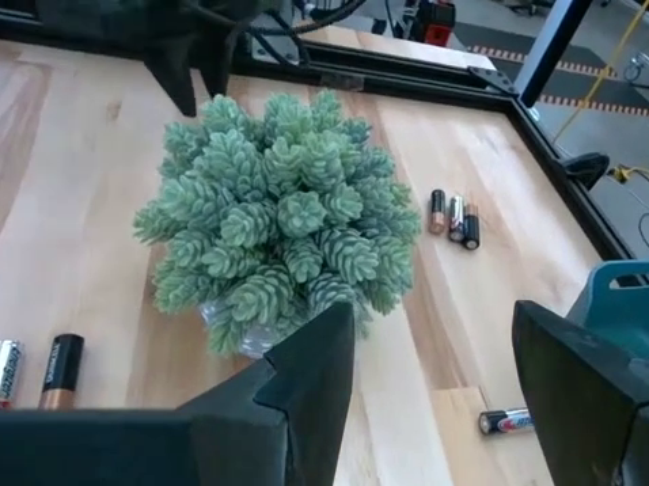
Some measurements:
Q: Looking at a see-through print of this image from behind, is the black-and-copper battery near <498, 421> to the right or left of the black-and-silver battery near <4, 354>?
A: Left
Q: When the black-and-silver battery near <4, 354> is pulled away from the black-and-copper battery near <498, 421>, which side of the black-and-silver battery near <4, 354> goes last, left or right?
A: Right
